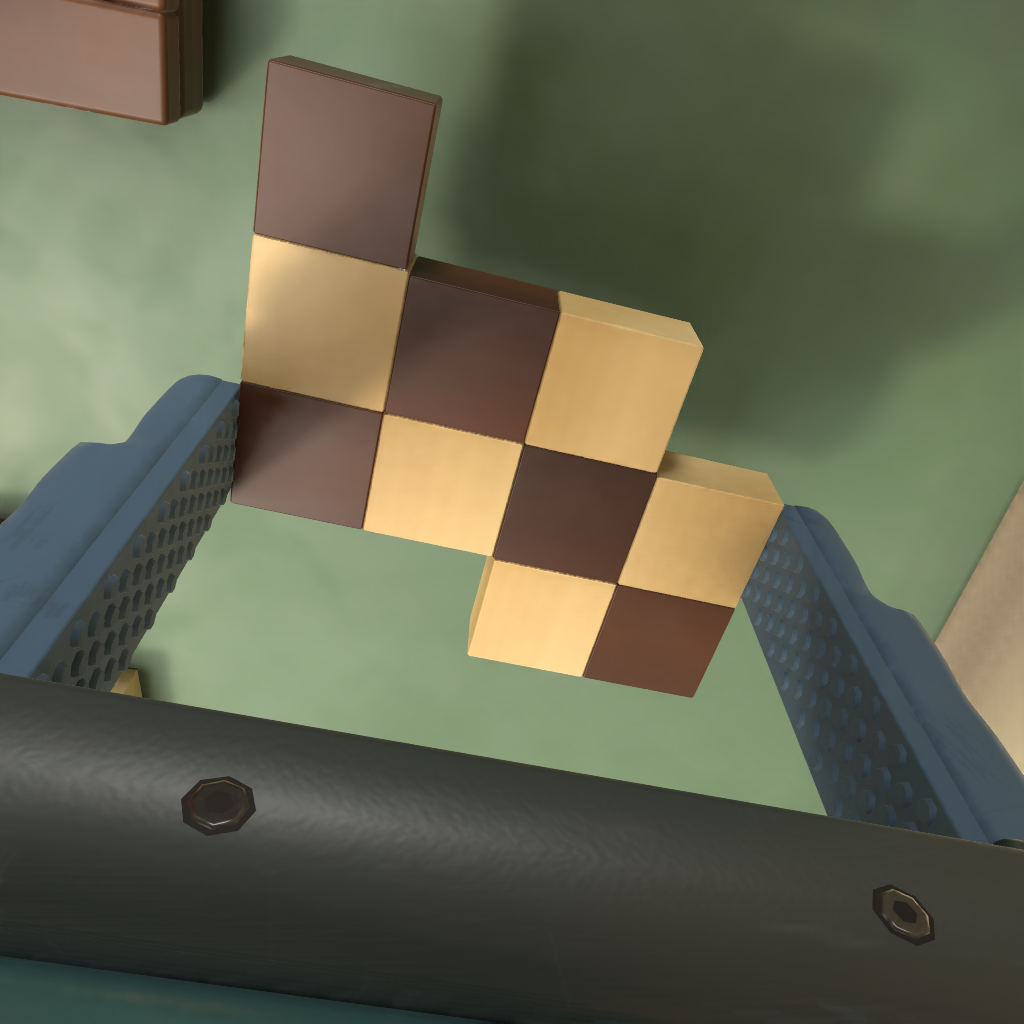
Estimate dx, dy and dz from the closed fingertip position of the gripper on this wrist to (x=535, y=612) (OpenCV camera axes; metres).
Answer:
(0.005, 0.023, 0.008)

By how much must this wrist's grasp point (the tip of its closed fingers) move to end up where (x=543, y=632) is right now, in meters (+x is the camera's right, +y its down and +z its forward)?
(0.007, 0.027, 0.010)

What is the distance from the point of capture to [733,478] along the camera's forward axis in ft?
0.500

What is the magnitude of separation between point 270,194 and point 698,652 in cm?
11.1

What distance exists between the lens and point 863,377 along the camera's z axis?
19.8 centimetres

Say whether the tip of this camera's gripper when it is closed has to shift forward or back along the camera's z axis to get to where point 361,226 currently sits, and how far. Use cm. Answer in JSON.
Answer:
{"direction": "back", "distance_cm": 2.8}

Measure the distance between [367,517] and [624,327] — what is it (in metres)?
0.056

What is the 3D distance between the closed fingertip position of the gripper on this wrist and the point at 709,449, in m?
0.075

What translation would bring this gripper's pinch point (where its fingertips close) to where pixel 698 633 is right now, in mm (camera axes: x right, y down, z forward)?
(37, 27, 10)

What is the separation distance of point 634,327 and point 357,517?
2.29 inches

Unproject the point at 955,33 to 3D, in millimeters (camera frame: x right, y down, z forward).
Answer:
(85, -92, 162)

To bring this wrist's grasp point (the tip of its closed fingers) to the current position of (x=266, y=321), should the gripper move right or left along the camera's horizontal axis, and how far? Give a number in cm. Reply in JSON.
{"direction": "left", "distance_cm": 3.7}

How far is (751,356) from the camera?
0.195 meters

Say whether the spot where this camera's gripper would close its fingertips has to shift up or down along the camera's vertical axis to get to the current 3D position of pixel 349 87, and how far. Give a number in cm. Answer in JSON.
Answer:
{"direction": "up", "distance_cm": 5.4}

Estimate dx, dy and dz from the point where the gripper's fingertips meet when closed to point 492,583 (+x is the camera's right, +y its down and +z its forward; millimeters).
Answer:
(-3, 17, 4)

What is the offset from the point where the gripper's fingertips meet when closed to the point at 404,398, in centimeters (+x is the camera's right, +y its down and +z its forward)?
(-1.7, -1.5, -1.5)

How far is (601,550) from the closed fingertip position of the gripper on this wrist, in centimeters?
2.0

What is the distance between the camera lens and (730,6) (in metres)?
0.160

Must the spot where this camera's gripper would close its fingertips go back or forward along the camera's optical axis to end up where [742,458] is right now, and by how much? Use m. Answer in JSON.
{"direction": "forward", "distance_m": 0.056}

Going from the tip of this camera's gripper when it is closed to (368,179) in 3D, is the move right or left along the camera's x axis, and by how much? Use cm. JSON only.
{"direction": "left", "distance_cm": 2.0}
